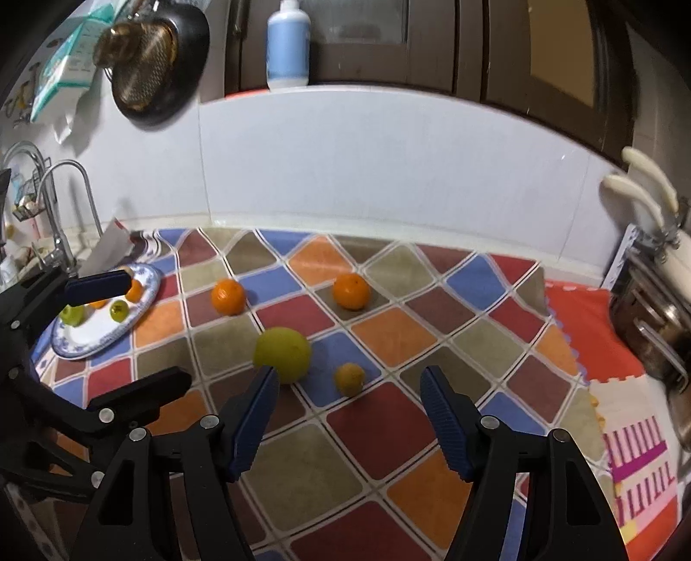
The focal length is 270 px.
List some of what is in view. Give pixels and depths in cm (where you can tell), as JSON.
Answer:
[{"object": "faucet", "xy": [51, 206]}, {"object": "green apple", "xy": [283, 353], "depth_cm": 20.7}, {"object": "pan", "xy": [156, 65]}, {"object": "blue-rimmed plate", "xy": [86, 349]}, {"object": "blue bottle", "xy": [287, 43]}, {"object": "red mat", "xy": [582, 327]}]

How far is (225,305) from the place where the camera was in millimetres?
271

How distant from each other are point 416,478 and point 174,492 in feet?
0.604

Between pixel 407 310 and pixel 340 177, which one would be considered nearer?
pixel 407 310

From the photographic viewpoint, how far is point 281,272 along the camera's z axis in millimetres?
362

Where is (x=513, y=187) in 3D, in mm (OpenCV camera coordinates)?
(231, -154, 299)

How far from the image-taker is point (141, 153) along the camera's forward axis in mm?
321

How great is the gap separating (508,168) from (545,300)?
7.80 inches

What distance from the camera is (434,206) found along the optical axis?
0.341 metres

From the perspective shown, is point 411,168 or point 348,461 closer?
point 348,461

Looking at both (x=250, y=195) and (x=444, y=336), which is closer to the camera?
(x=444, y=336)

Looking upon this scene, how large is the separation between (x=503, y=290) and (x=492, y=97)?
299 mm

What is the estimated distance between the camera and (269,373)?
0.351 ft

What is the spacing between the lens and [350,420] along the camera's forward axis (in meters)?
0.197

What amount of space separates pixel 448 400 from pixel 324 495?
0.418 ft

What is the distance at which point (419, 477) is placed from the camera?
0.517 feet

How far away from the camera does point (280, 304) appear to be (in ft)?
1.010

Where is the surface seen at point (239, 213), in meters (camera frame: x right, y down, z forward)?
(-0.175, -0.132, 0.384)
